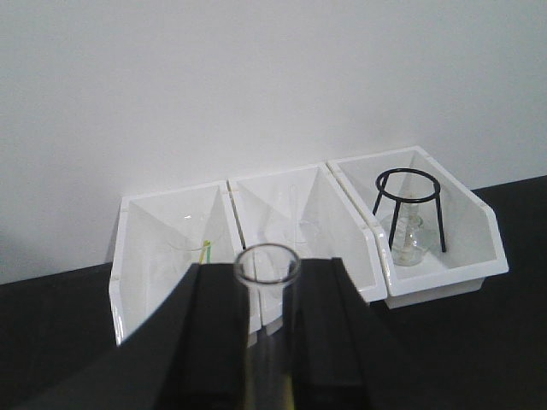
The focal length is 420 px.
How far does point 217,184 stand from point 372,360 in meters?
0.57

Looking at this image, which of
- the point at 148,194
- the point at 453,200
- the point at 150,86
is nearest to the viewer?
the point at 150,86

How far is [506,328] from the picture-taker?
1.711 feet

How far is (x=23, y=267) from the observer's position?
2.122ft

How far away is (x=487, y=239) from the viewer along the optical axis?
537mm

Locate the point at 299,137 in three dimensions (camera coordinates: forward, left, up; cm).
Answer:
(63.7, -5.2, 7.7)

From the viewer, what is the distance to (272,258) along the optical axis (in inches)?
4.25

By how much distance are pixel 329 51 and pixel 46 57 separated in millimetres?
356

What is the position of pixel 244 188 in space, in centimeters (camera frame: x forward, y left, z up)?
(64.5, 3.3, -0.1)

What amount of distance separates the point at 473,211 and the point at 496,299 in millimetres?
121

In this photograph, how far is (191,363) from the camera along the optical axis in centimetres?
7.9

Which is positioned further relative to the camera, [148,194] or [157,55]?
[148,194]

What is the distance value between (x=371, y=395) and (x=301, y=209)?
623 millimetres

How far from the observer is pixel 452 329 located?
1.726ft

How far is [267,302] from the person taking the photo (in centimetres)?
9.2

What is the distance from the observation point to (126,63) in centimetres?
52.7

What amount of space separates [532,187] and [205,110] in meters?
0.60

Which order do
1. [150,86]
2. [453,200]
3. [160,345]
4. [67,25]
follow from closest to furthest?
[160,345] < [67,25] < [150,86] < [453,200]

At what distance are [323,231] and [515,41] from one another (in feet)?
1.32

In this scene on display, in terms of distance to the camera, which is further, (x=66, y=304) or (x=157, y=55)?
(x=66, y=304)

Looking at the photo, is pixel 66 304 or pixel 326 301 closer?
pixel 326 301

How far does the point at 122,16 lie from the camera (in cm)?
49.9

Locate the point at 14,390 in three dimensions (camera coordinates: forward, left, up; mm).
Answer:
(500, 297, -240)
